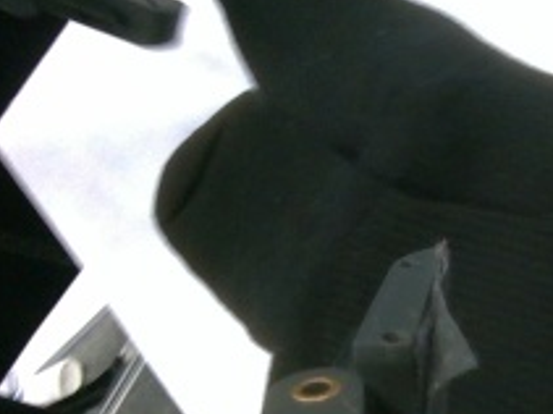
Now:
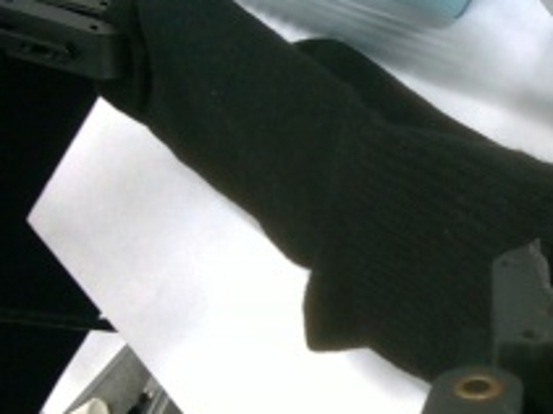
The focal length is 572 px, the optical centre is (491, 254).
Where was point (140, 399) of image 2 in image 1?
[115, 362]
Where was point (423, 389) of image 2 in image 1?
hidden
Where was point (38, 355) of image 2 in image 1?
[11, 309]
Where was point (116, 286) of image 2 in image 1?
[74, 206]
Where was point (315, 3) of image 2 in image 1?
out of view
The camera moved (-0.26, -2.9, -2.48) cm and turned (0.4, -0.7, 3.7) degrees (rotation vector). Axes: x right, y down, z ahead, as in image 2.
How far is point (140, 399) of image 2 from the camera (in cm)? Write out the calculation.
Match in image 1: (115, 362)
Lens distortion: small
Without the rotation = (115, 362) rotated by (-0.4, 0.7, -3.7) degrees = (132, 389)
Parallax in y = 389 - 399 = -10 px
Pixels from centre = 389 - 254 = 135 px
Depth = (focal length · move down - pixels from centre · move ahead) / parallax = (572 · (-2.9) - 135 · (-2.48)) / (-10) = (-1658.8 - (-334.8)) / (-10) = -1324 / (-10) = 132.4 cm
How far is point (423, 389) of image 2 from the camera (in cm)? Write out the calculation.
Match in image 1: hidden, so can't triangulate
Depth ≈ 21.9 cm
